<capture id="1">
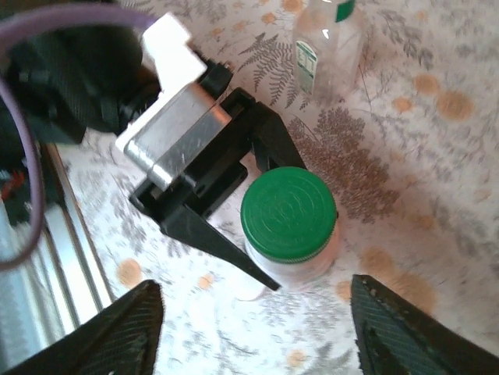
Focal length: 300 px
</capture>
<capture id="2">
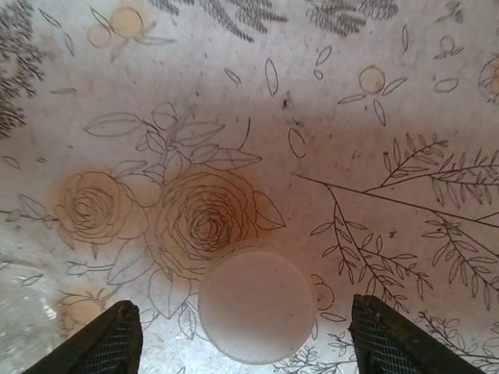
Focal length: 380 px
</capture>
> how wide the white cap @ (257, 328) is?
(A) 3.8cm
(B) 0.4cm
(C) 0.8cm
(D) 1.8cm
A
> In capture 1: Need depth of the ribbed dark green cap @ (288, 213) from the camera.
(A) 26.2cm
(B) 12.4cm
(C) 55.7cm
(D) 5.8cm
B
